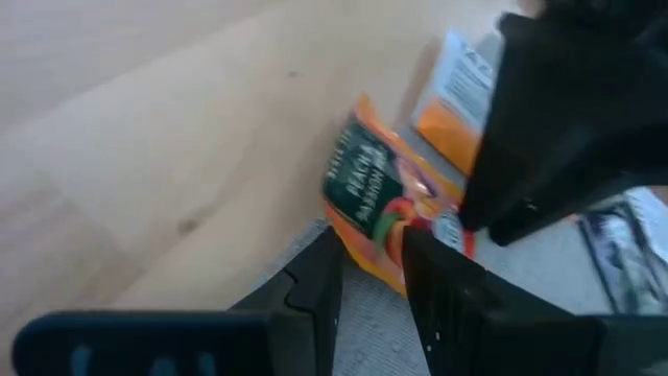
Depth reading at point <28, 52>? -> 8.2cm
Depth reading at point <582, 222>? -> 19.9cm
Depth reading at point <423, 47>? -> 17.2cm
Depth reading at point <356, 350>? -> 10.3cm
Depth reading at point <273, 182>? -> 10.8cm
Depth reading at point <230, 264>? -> 9.2cm
